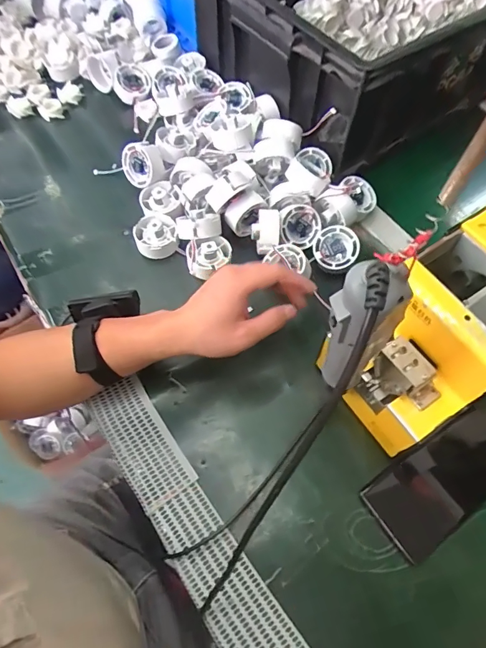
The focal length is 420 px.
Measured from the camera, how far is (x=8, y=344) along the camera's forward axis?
425mm

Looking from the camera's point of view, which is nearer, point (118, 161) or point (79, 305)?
point (79, 305)

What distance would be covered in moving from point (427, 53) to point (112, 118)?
1.513 ft

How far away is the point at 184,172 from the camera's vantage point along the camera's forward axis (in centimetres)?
56.2

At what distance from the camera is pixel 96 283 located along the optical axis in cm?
54.4

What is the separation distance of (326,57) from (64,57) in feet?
1.579

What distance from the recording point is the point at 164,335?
0.396 metres

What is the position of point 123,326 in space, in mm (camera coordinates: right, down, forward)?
(-118, 2, 419)

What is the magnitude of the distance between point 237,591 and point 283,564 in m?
0.046

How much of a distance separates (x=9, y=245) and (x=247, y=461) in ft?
1.342

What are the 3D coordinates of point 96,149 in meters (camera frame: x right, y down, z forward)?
(-0.223, -0.264, 0.644)

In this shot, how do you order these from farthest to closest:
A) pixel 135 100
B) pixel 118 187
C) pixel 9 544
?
1. pixel 135 100
2. pixel 118 187
3. pixel 9 544

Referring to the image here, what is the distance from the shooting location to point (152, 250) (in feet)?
1.722

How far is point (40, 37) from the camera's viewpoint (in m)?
0.767

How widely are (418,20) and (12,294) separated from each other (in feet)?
3.284

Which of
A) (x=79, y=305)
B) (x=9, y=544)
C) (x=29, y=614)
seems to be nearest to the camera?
(x=29, y=614)

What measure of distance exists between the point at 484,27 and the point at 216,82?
371 mm

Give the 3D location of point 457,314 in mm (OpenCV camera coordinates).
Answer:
(171, -8, 338)

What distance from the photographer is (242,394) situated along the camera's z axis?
0.449 meters

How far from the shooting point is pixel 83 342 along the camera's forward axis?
393 mm

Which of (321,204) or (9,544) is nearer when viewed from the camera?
(9,544)

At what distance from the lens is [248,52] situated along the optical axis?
0.631 metres

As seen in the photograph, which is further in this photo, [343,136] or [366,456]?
[343,136]
